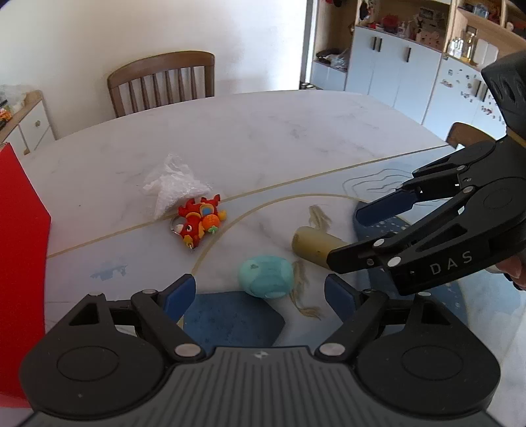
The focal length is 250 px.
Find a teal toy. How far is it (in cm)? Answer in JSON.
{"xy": [263, 276], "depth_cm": 15.9}
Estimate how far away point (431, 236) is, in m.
0.093
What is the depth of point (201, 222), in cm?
20.1
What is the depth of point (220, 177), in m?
0.262
